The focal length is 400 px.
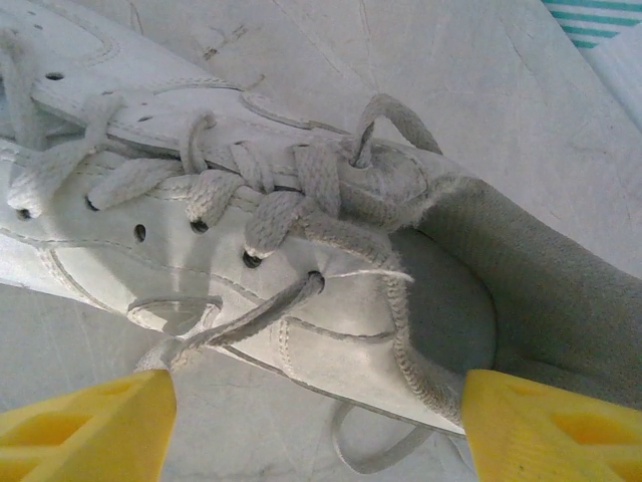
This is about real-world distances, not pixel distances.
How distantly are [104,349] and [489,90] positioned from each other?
24.1 cm

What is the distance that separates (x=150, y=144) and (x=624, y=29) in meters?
0.295

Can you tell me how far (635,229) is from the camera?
0.270 meters

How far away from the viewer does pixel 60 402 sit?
0.241 feet

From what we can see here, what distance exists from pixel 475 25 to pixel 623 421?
233 millimetres

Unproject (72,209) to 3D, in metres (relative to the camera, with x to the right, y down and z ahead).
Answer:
(-0.057, -0.008, 0.092)

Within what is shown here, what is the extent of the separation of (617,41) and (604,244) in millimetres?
130

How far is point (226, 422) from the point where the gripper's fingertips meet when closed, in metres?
0.096

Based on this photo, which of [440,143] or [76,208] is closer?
[76,208]

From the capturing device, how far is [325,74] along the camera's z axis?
195 millimetres

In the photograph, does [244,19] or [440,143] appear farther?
[440,143]

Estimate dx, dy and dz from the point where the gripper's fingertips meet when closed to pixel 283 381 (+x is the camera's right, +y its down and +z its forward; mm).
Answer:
(-15, 28, 86)

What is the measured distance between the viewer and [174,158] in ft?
0.306

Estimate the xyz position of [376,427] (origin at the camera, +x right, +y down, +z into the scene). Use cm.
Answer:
(3.0, 9.1, 19.4)

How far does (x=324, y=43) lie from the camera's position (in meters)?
0.196

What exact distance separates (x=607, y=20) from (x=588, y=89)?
4.0cm

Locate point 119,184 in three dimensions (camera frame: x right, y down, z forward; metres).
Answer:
(-0.044, -0.013, 0.088)

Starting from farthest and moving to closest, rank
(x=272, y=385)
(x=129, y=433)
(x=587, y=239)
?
(x=587, y=239) > (x=272, y=385) > (x=129, y=433)

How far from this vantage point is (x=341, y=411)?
18.8 centimetres

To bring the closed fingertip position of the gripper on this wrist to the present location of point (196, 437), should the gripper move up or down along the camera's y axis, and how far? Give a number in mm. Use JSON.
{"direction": "down", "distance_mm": 47}

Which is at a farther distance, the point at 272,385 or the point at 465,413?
the point at 272,385

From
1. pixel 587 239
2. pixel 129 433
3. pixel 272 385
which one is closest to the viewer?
pixel 129 433

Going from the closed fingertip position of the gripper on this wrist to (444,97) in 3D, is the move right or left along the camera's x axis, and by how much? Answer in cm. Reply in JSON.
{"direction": "right", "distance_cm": 7.2}

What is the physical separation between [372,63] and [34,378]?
20.6 cm

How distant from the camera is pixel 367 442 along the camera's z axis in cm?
19.1

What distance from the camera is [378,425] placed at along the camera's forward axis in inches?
7.64

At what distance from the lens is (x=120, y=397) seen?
0.075 metres
